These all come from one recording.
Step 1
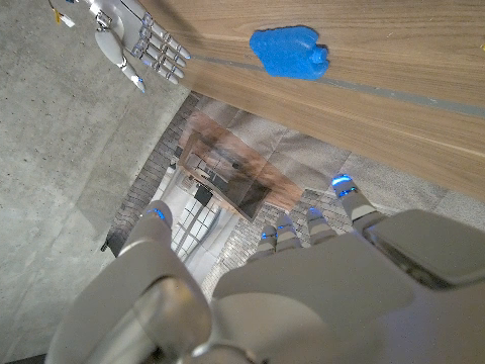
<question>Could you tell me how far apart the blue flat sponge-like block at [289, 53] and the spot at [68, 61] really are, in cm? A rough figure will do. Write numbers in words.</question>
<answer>eighty-four centimetres</answer>
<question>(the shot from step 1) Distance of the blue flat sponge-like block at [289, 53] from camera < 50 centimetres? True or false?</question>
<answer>true</answer>
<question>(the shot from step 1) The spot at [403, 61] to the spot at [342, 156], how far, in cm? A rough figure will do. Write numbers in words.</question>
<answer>thirty-seven centimetres</answer>
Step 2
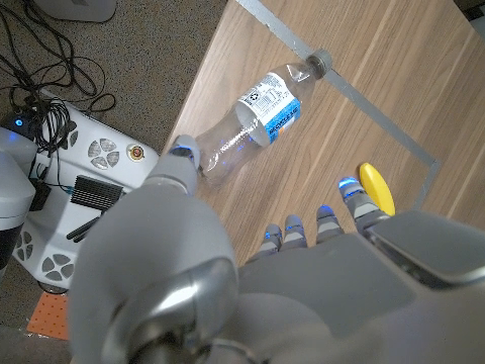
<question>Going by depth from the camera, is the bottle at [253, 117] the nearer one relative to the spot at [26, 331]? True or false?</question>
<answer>true</answer>
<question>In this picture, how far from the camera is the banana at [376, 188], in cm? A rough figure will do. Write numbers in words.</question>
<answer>thirty-eight centimetres</answer>
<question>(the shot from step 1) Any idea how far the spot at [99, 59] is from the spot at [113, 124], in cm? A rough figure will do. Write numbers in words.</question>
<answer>twenty-three centimetres</answer>
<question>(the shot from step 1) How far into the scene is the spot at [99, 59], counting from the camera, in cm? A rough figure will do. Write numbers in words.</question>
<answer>eighty-five centimetres</answer>
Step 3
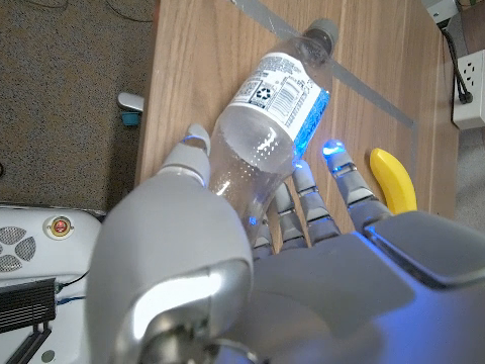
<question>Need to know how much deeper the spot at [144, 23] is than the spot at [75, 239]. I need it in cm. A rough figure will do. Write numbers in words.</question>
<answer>forty-one centimetres</answer>
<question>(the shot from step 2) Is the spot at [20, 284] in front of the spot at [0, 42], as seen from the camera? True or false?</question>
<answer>false</answer>
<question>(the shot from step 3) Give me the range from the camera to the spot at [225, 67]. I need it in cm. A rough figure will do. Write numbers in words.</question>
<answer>twenty centimetres</answer>
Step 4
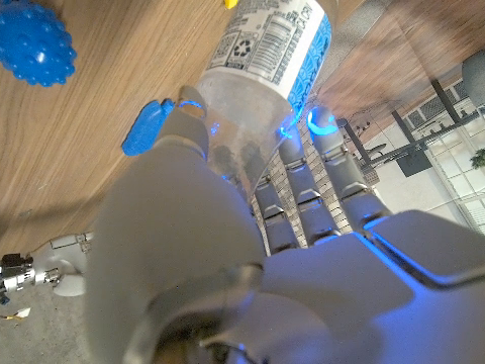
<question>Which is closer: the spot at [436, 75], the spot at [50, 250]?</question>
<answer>the spot at [50, 250]</answer>
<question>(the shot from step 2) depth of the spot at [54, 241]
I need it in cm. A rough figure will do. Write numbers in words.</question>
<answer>seventy-four centimetres</answer>
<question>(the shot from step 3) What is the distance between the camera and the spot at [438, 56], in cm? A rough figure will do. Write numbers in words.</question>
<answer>fifty-two centimetres</answer>
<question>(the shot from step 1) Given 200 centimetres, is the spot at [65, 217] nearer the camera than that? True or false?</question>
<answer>true</answer>
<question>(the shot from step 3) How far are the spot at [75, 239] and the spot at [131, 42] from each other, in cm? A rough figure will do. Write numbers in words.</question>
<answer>seventy-eight centimetres</answer>
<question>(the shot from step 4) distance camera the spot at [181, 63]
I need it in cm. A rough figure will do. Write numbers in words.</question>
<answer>thirty-seven centimetres</answer>
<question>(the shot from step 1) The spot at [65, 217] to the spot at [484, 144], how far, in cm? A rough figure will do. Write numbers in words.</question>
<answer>one hundred thirty-two centimetres</answer>
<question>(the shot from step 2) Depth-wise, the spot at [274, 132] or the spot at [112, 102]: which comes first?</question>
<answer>the spot at [274, 132]</answer>
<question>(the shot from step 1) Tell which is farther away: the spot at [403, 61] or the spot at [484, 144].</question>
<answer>the spot at [484, 144]</answer>
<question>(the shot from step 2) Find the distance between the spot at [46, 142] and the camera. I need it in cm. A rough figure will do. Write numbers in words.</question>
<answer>seventy-three centimetres</answer>
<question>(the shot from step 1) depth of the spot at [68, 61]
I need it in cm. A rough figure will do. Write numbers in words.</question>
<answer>seventy-nine centimetres</answer>
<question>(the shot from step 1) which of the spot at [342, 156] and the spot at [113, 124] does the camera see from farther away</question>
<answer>the spot at [113, 124]</answer>
